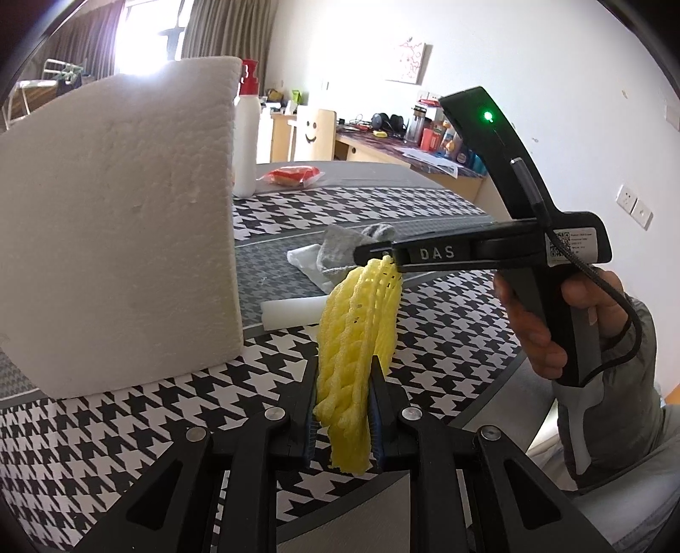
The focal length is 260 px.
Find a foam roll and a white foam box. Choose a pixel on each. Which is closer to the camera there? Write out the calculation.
Foam roll: at (298, 312), depth ≈ 18.2 cm
White foam box: at (119, 290), depth ≈ 8.0 cm
Comparison: 8.0 < 18.2
Closer to the camera: white foam box
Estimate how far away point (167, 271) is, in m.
0.089
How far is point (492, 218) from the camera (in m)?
0.473
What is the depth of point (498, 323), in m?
0.224
